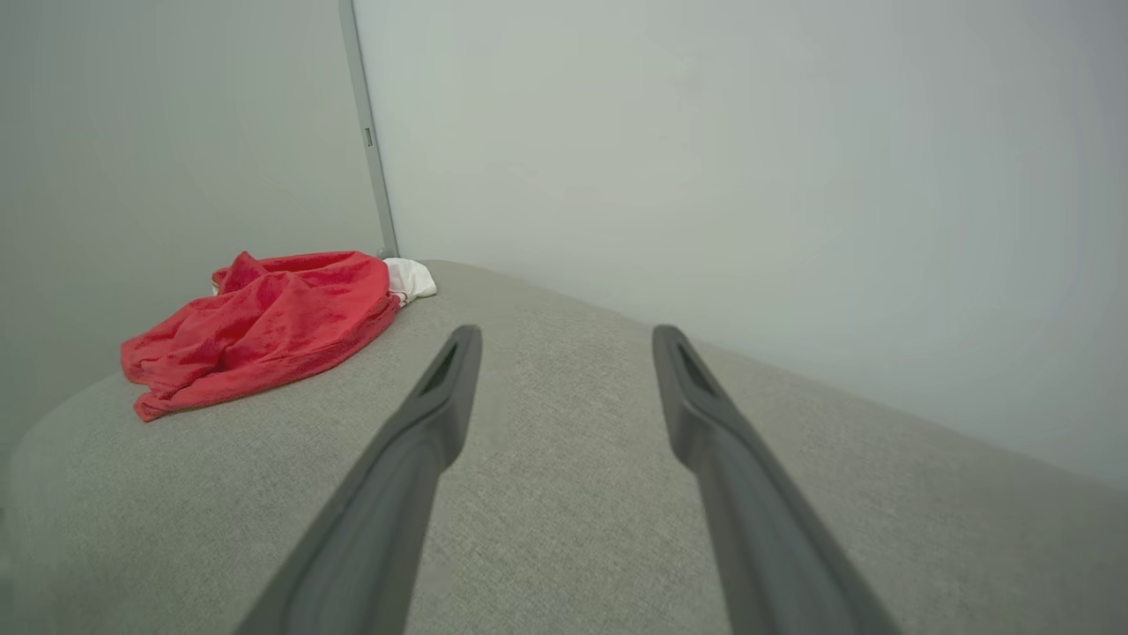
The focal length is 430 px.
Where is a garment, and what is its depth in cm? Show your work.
Position in the image: (303, 307)
Endpoints: (121, 360), (387, 281)
Size in the image = sqrt((387 - 121)**2 + (360 - 281)**2) = 277 px
True size ~ 27.2 cm
Distance = focal length * true size / size in the image = 430 * 27.2 / 277 = 42.2 cm
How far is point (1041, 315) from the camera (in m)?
0.396
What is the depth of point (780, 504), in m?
0.063
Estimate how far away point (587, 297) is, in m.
0.738
